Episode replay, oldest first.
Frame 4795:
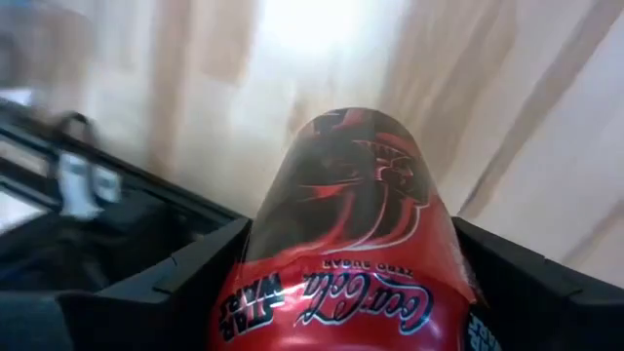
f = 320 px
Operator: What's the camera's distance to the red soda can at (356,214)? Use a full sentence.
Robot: The camera is separated from the red soda can at (356,214) by 0.070m.
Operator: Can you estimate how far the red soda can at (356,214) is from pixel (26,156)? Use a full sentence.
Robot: The distance from pixel (26,156) to the red soda can at (356,214) is 0.340m.
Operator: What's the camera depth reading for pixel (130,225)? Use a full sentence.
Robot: In this image, the depth of pixel (130,225) is roughly 0.216m.
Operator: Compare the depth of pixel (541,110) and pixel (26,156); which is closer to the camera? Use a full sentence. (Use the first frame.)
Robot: Weighing pixel (541,110) against pixel (26,156) for camera distance, the nearer is pixel (541,110).
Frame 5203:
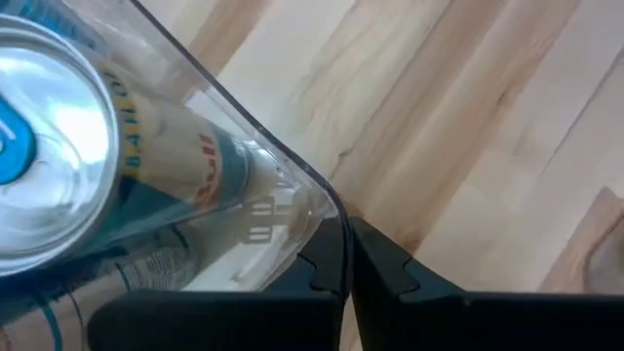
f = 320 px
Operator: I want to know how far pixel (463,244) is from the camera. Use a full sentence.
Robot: As far as I can tell, pixel (463,244) is 0.218m from the camera.
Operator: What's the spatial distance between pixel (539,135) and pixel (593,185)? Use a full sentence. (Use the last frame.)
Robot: Pixel (539,135) and pixel (593,185) are 0.056m apart.
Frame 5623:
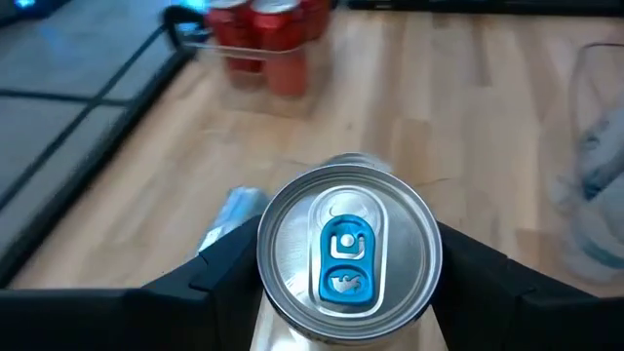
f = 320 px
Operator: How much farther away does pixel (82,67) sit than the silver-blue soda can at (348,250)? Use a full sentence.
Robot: Along the viewing axis, pixel (82,67) lies beyond the silver-blue soda can at (348,250) by 2.087m.
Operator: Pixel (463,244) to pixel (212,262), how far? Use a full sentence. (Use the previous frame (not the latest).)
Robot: Measured point to point, pixel (463,244) and pixel (212,262) are 0.168m apart.
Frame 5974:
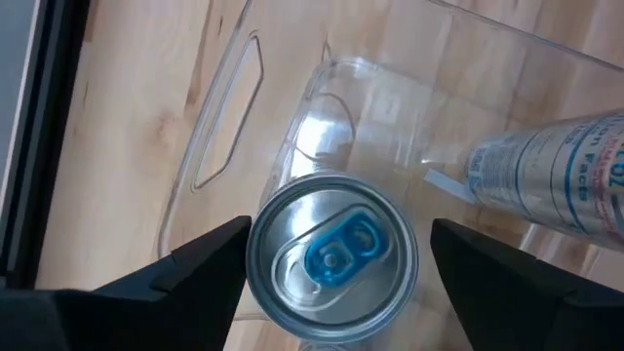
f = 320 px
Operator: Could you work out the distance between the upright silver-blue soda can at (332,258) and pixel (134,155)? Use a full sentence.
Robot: Measured point to point, the upright silver-blue soda can at (332,258) and pixel (134,155) are 0.215m apart.
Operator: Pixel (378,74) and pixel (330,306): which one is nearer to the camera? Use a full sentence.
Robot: Comparing pixel (378,74) with pixel (330,306), the nearer to the camera is pixel (330,306).
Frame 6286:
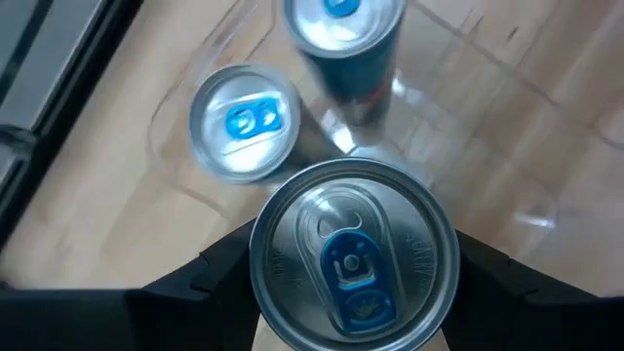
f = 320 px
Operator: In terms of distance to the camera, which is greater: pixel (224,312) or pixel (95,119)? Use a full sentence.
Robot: When pixel (224,312) and pixel (95,119) are compared by camera distance, the farther is pixel (95,119).
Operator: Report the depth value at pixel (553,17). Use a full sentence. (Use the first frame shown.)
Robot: Along the camera's viewing axis, pixel (553,17) is 0.164m out.
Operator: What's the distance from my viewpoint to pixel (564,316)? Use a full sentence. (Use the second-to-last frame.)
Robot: Pixel (564,316) sits 0.057m from the camera.
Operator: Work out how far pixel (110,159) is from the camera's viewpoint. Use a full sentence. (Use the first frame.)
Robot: Pixel (110,159) lies at roughly 0.275m from the camera.
